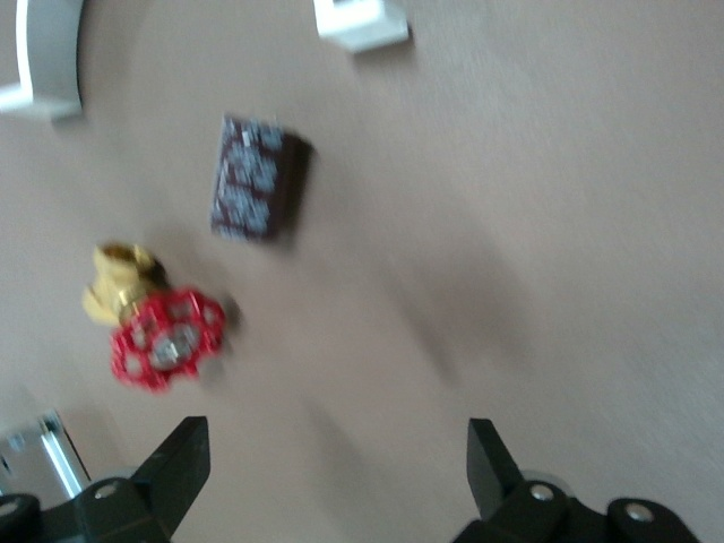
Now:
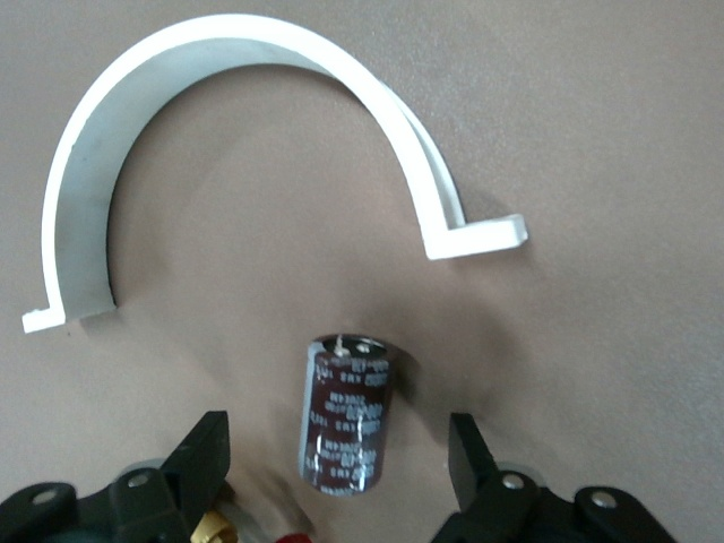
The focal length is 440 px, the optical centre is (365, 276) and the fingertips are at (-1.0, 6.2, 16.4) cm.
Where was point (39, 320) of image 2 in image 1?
[9, 96]
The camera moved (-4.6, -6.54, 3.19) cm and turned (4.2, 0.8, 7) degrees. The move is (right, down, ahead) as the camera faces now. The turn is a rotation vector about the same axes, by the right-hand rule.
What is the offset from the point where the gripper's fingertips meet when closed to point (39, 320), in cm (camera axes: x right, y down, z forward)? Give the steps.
Match in image 1: (9, 96)
Lens distortion: small
Corrected for the turn = (9, 96) rotated by (-4.2, -0.8, -7) degrees = (-10, 175)
Shift in y = 175 - 320 = -145 px
Pixels from centre = 175 - 276 = -101 px
Depth = (focal length * move down - pixels from centre * move ahead) / shift = (440 * (-6.54) - (-101) * 3.19) / (-145) = (-2877.6 - (-322.19)) / (-145) = -2555.41 / (-145) = 17.6 cm
Right of the camera ≈ -13.2 cm
Down from the camera ≈ 1.8 cm
Offset = (right, down, depth) - fingertips = (-13.2, 1.8, 17.6) - (-1.0, 6.2, 16.4) = (-12.2, -4.4, 1.2) cm
Would the fingertips close on that exact spot? no
